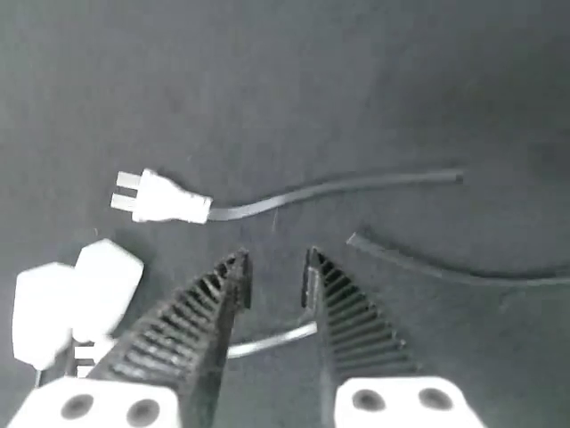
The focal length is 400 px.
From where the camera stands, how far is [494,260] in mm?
188

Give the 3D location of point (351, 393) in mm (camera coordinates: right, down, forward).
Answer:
(13, 35, 76)

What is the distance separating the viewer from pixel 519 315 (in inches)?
7.44

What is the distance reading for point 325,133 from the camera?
198 millimetres

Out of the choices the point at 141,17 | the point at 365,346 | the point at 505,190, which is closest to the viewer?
the point at 365,346

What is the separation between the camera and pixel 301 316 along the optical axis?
215 mm

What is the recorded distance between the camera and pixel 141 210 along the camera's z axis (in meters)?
0.224

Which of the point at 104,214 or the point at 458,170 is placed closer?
the point at 458,170

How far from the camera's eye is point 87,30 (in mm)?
219

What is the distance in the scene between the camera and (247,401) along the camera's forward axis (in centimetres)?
23.0

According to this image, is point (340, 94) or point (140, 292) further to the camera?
point (140, 292)

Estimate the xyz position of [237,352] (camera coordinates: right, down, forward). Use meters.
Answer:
(-0.024, 0.081, 0.227)

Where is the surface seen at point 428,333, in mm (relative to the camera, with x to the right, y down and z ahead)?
(73, 62, 200)

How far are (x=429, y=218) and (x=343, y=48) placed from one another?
9.0 centimetres

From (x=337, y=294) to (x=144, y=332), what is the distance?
0.049 metres

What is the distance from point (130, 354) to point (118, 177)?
15.9 centimetres

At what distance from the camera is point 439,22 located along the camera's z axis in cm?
18.0

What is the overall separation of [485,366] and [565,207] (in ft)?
0.272

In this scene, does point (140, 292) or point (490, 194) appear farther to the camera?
point (140, 292)

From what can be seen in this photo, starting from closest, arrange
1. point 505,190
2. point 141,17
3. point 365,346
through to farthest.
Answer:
point 365,346 → point 505,190 → point 141,17

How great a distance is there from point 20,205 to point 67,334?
0.083 metres

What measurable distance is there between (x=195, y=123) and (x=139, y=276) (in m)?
0.092

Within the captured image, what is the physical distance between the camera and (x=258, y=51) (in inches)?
7.85
